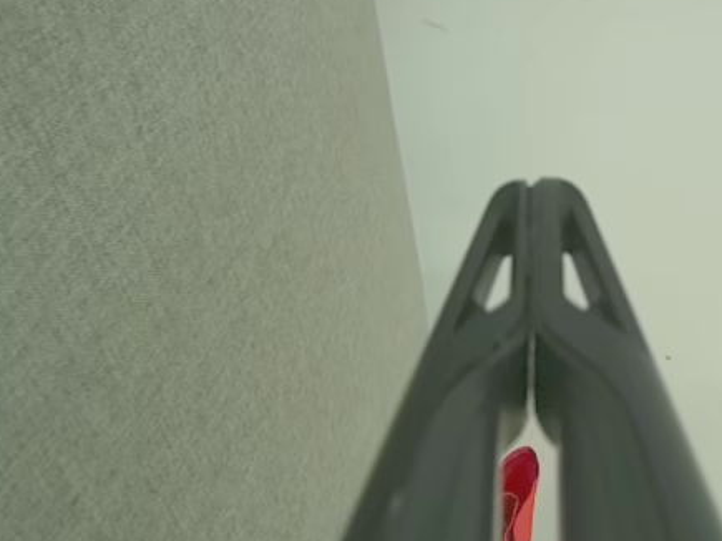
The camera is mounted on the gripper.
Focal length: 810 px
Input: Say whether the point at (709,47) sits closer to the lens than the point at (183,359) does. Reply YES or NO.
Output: NO.
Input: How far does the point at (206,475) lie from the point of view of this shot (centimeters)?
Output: ~29 centimeters.
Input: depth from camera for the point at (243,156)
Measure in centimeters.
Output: ~30 centimeters.
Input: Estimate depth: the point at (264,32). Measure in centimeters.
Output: ~32 centimeters.
